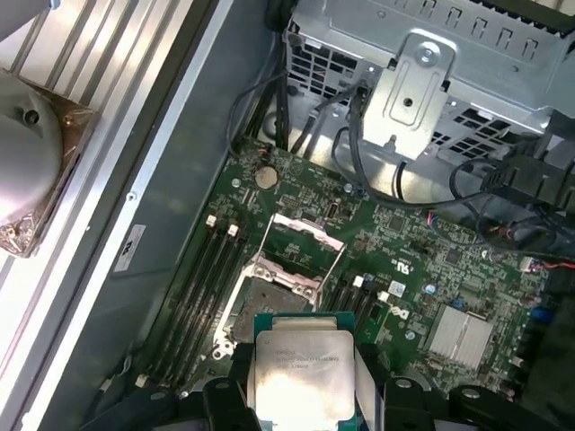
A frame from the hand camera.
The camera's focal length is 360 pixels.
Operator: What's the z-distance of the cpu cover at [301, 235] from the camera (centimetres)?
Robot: Around 31.8 centimetres.
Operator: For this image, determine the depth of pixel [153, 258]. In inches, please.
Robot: Around 10.0 inches.
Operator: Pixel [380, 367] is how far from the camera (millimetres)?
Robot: Around 128 millimetres.
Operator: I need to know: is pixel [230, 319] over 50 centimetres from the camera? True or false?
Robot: False.
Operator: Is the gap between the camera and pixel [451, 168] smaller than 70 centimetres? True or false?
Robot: True.
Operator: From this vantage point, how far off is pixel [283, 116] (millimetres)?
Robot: Around 333 millimetres.
